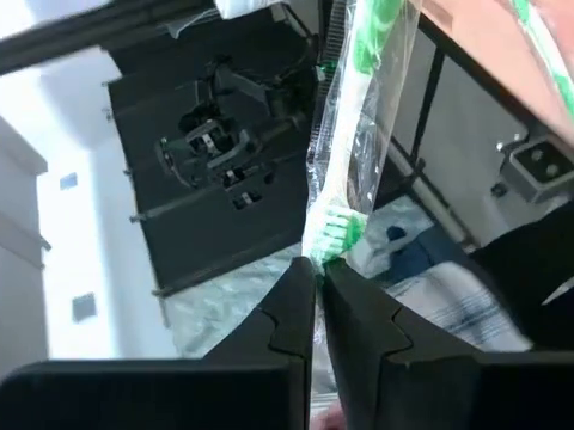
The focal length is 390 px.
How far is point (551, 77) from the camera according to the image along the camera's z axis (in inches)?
12.55

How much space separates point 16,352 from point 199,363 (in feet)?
11.388

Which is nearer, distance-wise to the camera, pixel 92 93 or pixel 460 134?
pixel 460 134

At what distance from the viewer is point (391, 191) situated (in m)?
2.508

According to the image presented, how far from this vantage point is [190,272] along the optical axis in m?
2.321

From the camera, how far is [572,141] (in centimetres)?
33.0

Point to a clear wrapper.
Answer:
(352, 131)

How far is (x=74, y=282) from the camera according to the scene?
10.513 ft

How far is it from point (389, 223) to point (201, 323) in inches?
49.30

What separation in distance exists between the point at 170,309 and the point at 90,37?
200.5 cm

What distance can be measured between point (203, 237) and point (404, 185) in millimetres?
1323

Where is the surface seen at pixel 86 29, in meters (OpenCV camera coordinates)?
(-0.262, -0.243, 0.502)

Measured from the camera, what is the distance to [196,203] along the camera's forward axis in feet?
8.489

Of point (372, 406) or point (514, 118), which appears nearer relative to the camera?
point (372, 406)

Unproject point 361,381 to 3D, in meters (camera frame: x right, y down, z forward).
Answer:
(0.015, 0.033, 0.076)

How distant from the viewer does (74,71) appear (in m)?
3.385

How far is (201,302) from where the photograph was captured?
2.267 meters

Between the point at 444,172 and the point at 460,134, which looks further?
the point at 444,172
